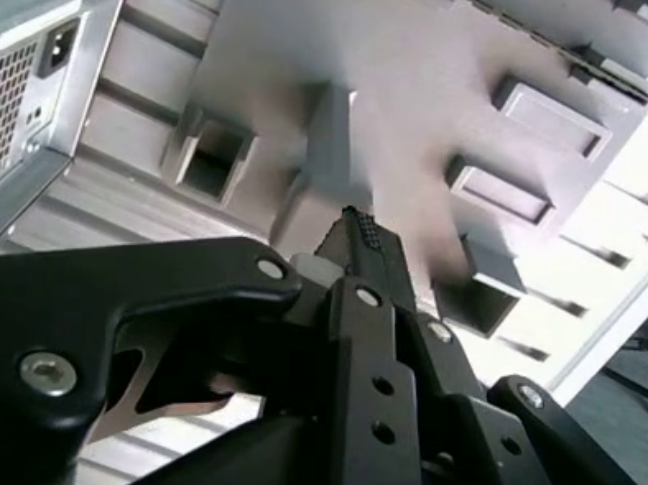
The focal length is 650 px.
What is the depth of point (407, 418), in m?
0.092
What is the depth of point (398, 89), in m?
0.330
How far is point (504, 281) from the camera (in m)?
0.348
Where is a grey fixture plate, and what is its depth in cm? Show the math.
Location: (313, 17)
Opposite edges: (221, 16), (636, 125)
Size in pixels = √((636 - 221)² + (125 - 16)²) = 429 px
Real size ≈ 21.9 cm
Distance from the camera = focal length · real size / size in pixels = 650 · 21.9 / 429 = 33.2 cm
